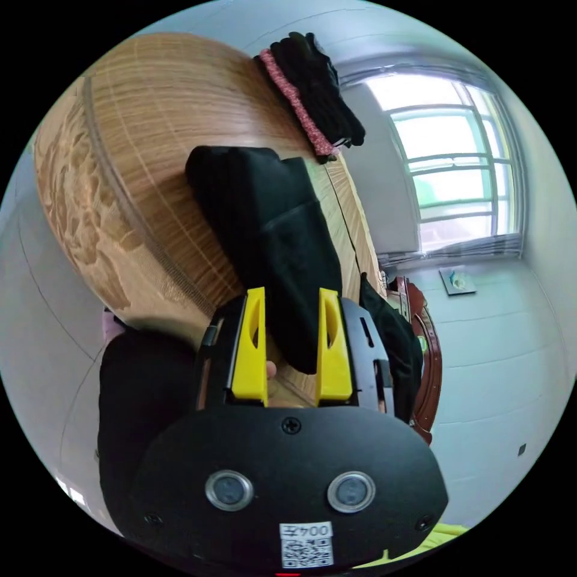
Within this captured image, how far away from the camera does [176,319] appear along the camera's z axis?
0.139 m

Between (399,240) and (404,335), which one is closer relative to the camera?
(404,335)

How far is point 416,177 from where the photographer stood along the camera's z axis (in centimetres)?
139.5

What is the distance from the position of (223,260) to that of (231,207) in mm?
61

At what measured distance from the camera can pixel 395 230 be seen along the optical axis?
189.7cm

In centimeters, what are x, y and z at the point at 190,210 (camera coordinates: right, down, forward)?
(-10.9, -9.2, 15.4)

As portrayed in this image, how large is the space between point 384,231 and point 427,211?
2.214 feet

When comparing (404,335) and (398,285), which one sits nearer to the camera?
(404,335)

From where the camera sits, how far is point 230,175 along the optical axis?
13.7cm

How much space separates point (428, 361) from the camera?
1.162 m

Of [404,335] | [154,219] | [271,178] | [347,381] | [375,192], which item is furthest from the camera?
[375,192]

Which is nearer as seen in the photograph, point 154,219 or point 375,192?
point 154,219

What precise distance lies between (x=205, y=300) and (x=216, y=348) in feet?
0.341

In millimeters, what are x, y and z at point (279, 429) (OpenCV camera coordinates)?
(-3, 43, 44)

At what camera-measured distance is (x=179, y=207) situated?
0.468 ft

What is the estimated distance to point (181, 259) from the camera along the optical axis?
0.145m

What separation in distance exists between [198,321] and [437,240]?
2.830 metres

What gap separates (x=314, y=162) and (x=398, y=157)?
1.717 m

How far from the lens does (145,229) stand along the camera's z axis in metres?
0.115

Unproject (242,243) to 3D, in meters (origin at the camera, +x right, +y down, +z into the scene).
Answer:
(-0.050, -0.054, 0.170)

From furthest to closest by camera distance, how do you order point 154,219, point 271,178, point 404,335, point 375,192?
1. point 375,192
2. point 404,335
3. point 271,178
4. point 154,219

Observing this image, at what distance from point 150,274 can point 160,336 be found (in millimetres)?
56

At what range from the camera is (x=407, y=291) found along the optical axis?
179.6cm
